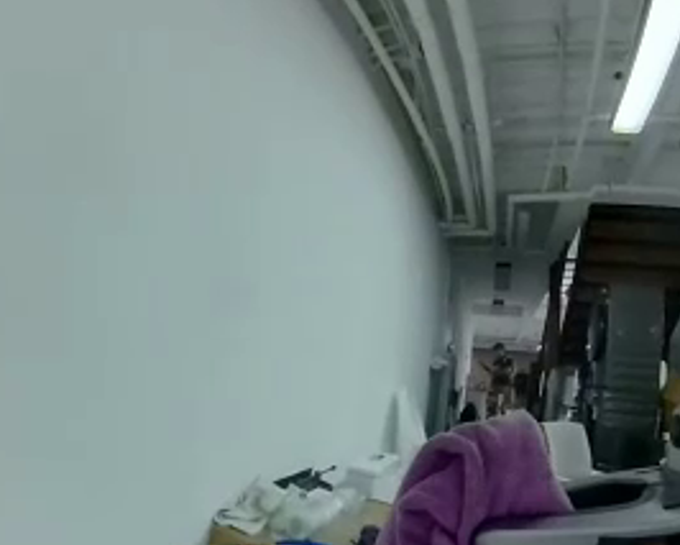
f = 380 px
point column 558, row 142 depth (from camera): 282.7 cm
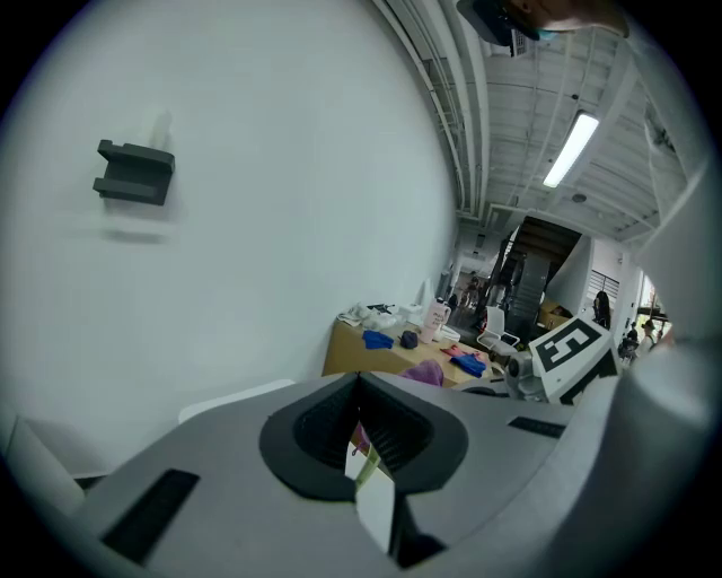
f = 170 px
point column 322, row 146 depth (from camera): 48.9 cm
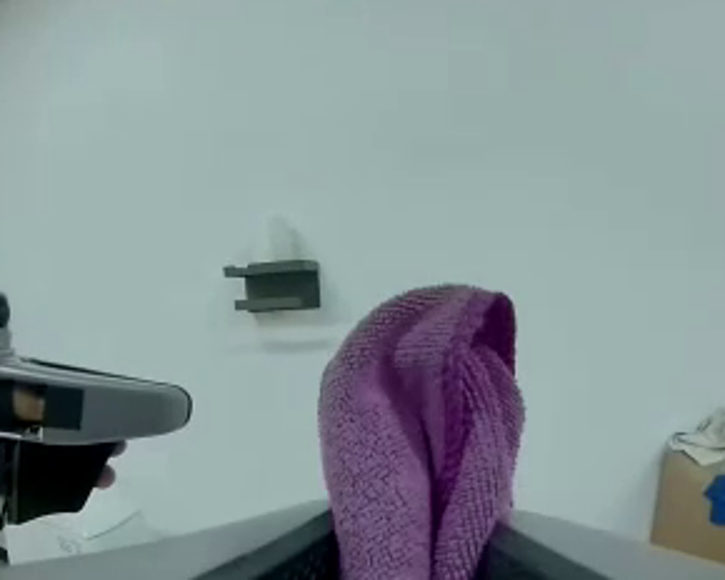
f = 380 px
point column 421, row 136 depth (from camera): 71.4 cm
